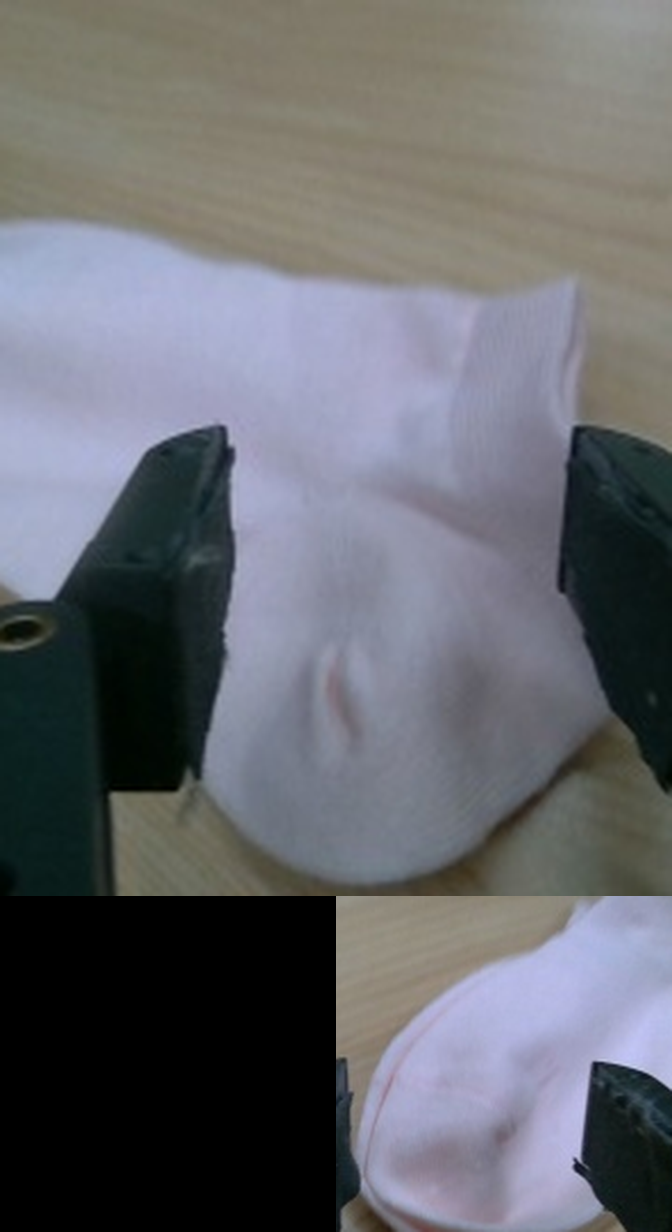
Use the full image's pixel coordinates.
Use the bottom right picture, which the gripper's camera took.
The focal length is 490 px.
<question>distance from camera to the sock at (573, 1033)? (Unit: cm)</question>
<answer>16.9 cm</answer>
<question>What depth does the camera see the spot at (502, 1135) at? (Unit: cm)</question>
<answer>12.3 cm</answer>
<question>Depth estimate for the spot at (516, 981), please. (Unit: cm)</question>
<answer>17.5 cm</answer>
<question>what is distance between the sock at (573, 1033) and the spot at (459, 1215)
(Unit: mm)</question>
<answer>85 mm</answer>
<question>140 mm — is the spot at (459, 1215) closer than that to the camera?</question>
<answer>yep</answer>
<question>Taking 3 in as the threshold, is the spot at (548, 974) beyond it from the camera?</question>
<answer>yep</answer>
